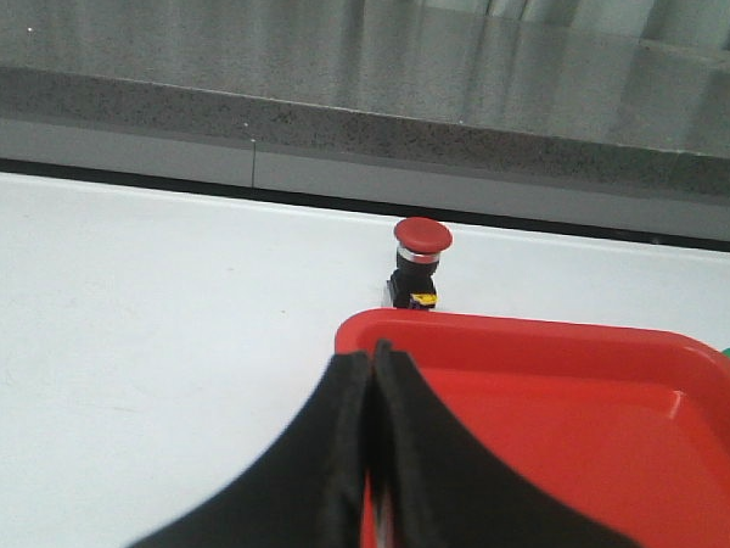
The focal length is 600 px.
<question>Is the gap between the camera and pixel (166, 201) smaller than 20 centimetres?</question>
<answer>No</answer>
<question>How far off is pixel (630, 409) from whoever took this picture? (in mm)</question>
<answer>Roughly 389 millimetres</answer>
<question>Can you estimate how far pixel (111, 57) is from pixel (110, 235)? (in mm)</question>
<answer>Roughly 176 millimetres</answer>
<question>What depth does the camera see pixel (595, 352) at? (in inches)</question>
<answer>Roughly 15.6 inches</answer>
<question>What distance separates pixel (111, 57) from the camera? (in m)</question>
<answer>Roughly 0.531 metres</answer>
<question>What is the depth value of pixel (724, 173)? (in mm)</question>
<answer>Roughly 545 millimetres</answer>
